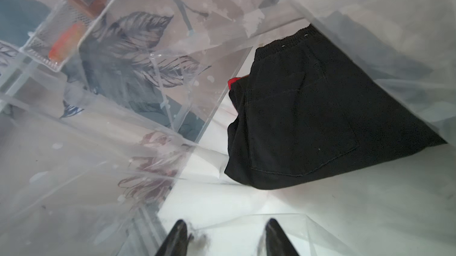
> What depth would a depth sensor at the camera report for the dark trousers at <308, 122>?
roughly 302 millimeters
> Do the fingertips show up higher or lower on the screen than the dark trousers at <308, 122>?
lower
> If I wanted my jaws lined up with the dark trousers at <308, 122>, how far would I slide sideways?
124 millimeters to the right
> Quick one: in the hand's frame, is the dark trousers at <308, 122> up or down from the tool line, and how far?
59 millimeters down
